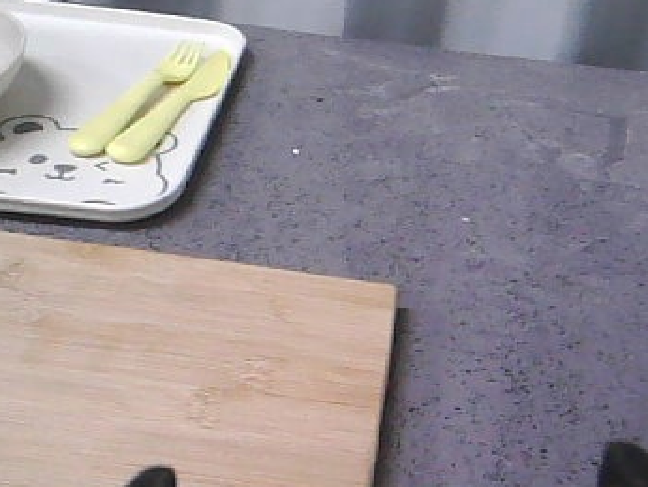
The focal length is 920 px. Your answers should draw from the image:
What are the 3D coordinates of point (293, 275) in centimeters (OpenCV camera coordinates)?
(-1.4, 1.5, 43.4)

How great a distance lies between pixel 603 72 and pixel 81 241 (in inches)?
16.85

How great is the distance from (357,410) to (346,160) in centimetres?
23.3

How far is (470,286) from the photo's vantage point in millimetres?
465

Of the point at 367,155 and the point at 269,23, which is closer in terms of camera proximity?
the point at 367,155

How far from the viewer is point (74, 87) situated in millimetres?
617

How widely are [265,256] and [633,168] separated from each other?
255 mm

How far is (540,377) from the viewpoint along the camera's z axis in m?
0.41

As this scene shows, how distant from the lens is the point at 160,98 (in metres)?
0.60

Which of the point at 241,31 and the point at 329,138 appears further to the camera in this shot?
the point at 241,31

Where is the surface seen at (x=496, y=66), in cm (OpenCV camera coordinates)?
(13.2, -13.4, 70.3)

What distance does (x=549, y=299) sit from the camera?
458 mm

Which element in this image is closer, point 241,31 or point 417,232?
point 417,232

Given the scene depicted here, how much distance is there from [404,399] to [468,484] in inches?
2.00

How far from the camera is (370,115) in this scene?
61.9cm

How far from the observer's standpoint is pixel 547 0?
71.0cm

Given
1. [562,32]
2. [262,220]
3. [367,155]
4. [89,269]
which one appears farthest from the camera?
[562,32]

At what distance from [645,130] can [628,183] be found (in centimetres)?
8.1

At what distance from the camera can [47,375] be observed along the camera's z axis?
0.37 m

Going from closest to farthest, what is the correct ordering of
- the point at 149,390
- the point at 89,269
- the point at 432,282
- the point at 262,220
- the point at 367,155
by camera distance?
1. the point at 149,390
2. the point at 89,269
3. the point at 432,282
4. the point at 262,220
5. the point at 367,155

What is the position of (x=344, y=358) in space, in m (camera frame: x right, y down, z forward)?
(0.009, 0.048, 0.388)

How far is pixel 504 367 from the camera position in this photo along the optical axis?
0.41 m

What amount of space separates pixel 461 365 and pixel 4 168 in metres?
0.28
